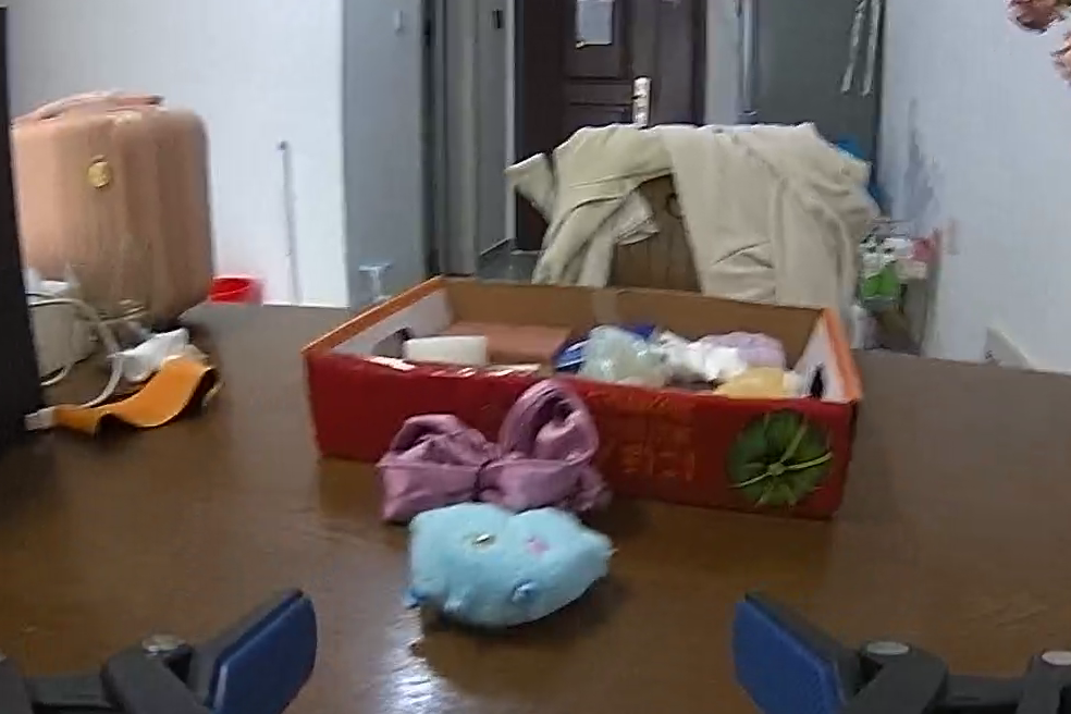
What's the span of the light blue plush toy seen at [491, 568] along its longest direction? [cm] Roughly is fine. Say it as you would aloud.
Eight centimetres.
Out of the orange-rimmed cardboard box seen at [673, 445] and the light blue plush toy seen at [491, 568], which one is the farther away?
The orange-rimmed cardboard box.
